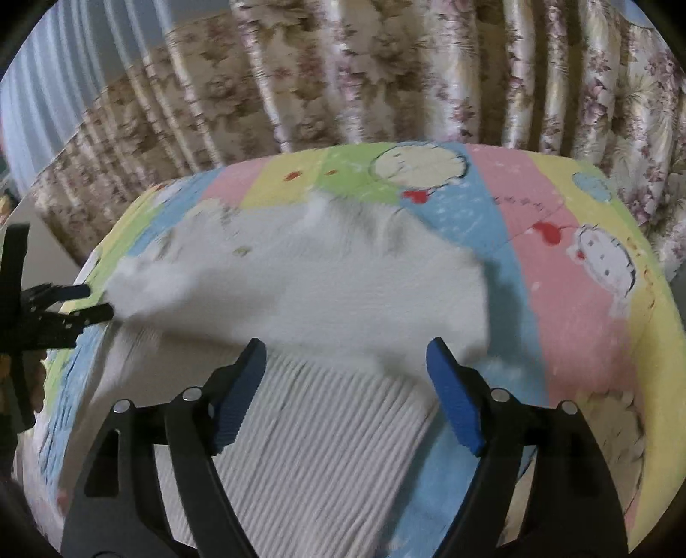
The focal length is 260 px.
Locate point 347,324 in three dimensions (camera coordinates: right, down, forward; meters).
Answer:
(0.003, 0.032, 0.170)

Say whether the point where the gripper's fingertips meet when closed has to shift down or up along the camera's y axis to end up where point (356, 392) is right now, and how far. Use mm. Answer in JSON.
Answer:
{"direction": "down", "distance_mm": 40}

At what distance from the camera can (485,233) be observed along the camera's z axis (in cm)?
24.0

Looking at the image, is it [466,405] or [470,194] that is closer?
[466,405]

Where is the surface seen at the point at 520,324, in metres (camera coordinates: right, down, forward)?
(0.139, 0.039, 0.172)

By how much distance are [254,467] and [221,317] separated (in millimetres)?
118

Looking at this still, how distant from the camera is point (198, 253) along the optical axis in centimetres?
29.6

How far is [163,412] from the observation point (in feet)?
0.20

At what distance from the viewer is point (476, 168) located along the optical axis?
322mm

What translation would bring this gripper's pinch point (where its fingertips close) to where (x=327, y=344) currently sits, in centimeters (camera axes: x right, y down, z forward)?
(-1.1, 0.9, 3.6)

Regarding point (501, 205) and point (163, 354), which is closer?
point (163, 354)

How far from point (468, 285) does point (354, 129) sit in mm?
514

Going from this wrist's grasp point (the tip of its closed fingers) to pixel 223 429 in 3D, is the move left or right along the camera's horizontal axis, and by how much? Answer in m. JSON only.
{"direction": "left", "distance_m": 0.037}

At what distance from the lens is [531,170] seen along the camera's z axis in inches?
11.97

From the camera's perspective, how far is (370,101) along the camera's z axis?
481 mm

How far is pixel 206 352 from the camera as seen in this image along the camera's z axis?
19.9 centimetres

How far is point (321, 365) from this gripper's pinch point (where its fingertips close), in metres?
0.06

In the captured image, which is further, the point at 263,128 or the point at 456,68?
the point at 263,128

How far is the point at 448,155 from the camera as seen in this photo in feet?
1.16

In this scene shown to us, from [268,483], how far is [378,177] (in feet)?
1.16

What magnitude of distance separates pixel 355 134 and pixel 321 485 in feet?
2.06

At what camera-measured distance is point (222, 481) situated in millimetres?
126

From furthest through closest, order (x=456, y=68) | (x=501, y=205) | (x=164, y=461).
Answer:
(x=456, y=68), (x=501, y=205), (x=164, y=461)

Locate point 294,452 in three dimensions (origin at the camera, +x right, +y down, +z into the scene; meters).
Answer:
(-0.031, 0.112, 0.138)

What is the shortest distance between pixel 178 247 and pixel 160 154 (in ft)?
2.16

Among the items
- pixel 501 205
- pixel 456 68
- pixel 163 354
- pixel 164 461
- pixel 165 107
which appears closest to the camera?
pixel 164 461

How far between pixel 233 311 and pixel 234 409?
0.14 m
